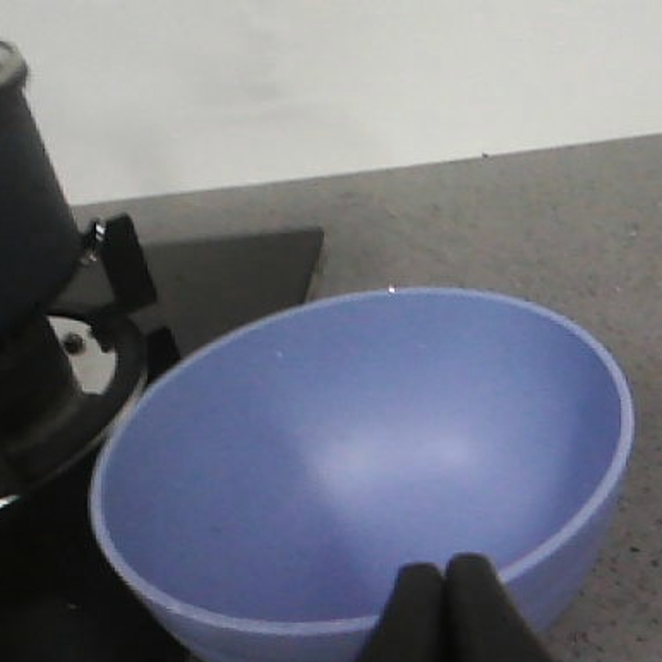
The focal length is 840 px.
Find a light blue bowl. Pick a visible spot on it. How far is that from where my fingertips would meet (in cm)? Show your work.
Where the fingertips would meet: at (452, 621), depth ≈ 11.7 cm
Light blue bowl: at (359, 436), depth ≈ 31.3 cm
Ahead = object depth - fingertip depth = 31.3 - 11.7 = 19.6 cm
Right of the fingertips ≈ -3.4 cm
Down from the fingertips ≈ -1.6 cm
Distance = √(ahead² + right² + down²) = √(19.6² + (-3.4)² + (-1.6)²) = 20.0 cm
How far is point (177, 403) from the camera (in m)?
0.270
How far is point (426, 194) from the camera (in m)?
0.543
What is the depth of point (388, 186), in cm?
56.2
